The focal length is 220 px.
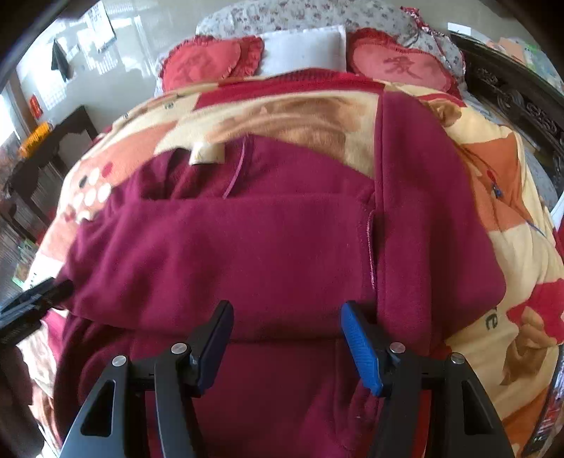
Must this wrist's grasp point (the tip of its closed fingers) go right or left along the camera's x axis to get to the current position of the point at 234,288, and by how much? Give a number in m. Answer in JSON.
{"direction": "left", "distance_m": 0.031}

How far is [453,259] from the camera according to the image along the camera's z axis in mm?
114

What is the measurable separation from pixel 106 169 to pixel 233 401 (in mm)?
372

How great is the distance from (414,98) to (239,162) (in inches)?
10.55

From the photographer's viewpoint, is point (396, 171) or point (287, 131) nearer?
point (396, 171)

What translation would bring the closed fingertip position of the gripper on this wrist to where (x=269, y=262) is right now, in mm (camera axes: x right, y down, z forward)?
(-10, -29, 5)

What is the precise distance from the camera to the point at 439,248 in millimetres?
115

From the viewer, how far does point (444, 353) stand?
0.354 feet

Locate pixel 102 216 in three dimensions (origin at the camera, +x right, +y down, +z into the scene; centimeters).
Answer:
(-24.2, -4.5, 21.6)

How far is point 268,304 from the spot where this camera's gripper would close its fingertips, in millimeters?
11

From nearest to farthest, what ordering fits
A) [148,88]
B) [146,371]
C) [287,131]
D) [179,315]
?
1. [146,371]
2. [179,315]
3. [287,131]
4. [148,88]

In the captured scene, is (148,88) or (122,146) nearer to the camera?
(122,146)

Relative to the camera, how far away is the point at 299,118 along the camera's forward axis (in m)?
0.185

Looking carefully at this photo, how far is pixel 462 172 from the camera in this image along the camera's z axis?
157 mm

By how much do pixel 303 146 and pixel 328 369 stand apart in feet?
0.547

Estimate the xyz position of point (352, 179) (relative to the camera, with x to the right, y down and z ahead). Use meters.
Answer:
(0.051, -0.052, 0.148)

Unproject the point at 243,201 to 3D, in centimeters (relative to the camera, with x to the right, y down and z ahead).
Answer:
(-2.9, -3.5, 15.4)

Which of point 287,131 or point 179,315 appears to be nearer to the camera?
point 179,315

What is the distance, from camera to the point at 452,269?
11.0 centimetres

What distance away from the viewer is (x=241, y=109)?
0.226 m

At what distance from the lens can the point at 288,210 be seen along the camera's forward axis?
0.464 feet

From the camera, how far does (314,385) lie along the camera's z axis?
0.112 meters

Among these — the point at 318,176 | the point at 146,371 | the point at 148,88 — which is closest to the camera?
the point at 146,371

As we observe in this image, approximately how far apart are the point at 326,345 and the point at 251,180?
0.438ft

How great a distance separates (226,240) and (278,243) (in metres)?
0.036

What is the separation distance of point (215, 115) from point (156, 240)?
0.187m

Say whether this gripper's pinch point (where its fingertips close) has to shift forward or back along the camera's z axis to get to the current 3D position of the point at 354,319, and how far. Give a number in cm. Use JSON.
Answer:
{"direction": "back", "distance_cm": 3.5}
